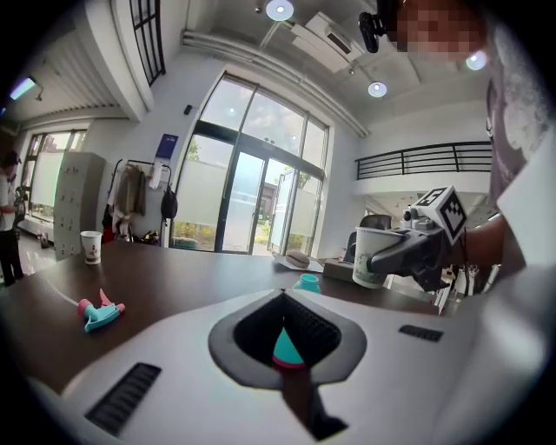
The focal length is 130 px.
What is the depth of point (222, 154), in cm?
240.4
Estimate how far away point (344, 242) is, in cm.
391.2
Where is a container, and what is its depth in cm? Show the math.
Pixel: (306, 282)
Edge pixels: (297, 281), (319, 284)
Size in the image = sqrt((319 - 297)^2 + (284 - 281)^2) = 22 px
Real size ≈ 3.0 cm
Depth = focal length * real size / size in the image = 130 * 3.0 / 22 = 17.7 cm
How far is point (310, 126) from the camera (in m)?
3.355
